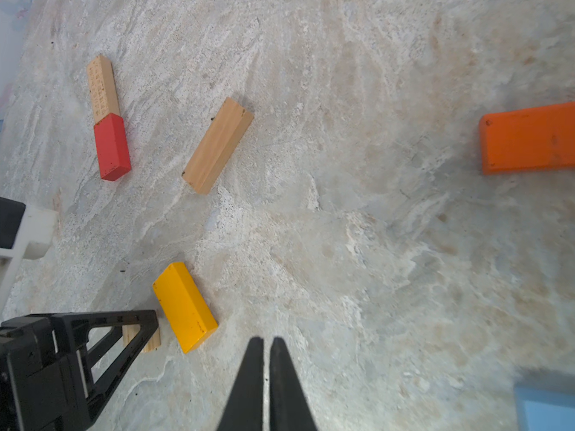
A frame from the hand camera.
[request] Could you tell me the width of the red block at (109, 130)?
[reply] About 32 mm
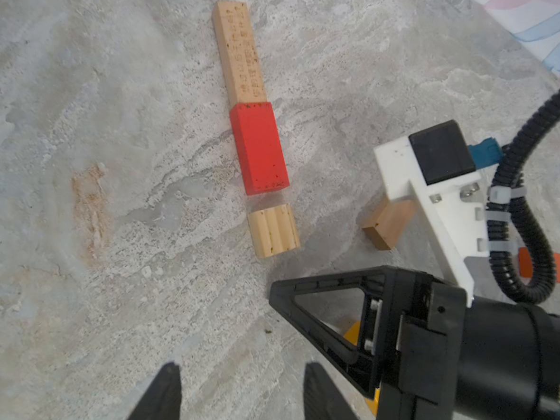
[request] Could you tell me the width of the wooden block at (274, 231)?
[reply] About 31 mm
